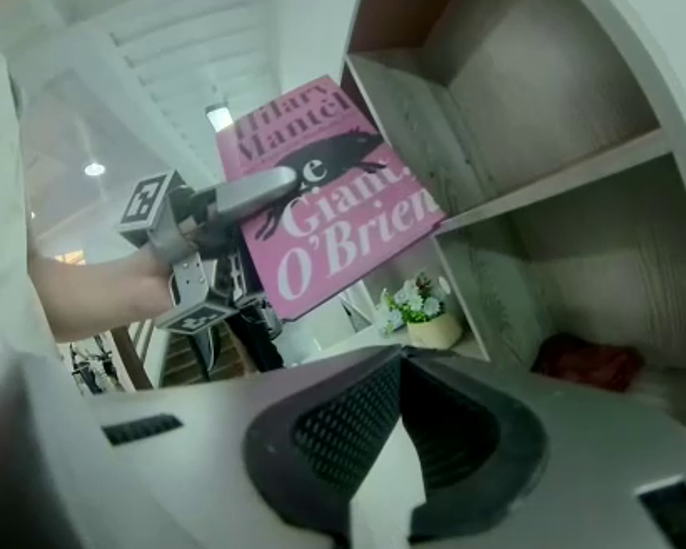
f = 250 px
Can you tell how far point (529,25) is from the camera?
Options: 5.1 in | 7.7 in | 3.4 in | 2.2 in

5.1 in

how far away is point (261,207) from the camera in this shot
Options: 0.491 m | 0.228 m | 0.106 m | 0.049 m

0.228 m

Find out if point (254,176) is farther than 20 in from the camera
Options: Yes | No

No

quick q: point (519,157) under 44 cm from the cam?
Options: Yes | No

Yes

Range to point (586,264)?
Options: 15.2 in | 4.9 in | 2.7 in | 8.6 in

8.6 in

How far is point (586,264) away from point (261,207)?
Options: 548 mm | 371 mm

371 mm

